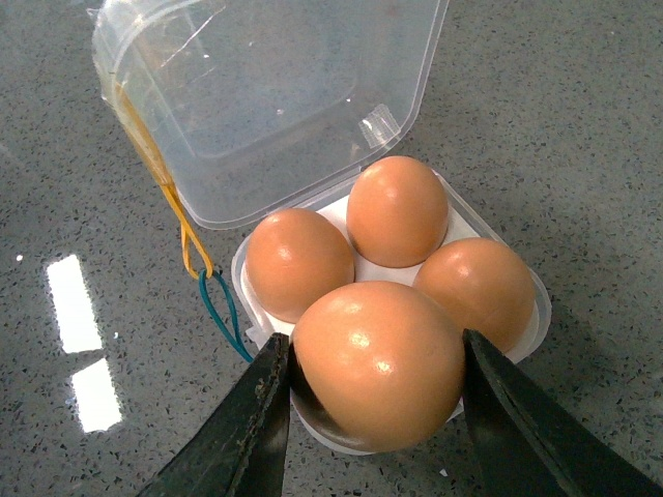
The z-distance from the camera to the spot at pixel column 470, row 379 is 3.3 in.
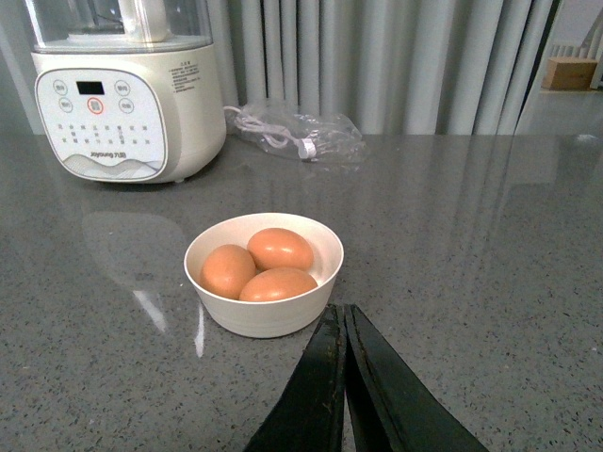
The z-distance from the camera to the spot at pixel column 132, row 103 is 16.3 in.
